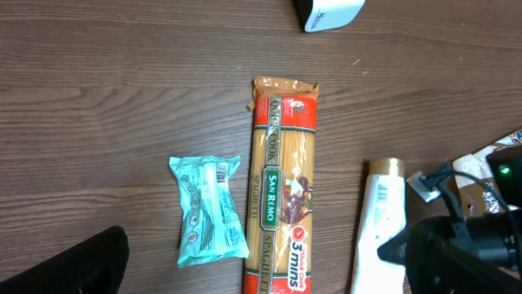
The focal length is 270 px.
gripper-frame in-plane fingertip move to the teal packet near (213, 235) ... left by 2in; down by 6in
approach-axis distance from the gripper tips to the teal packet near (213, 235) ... 6in
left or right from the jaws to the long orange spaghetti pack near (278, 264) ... right
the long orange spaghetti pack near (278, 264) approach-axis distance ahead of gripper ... 6in
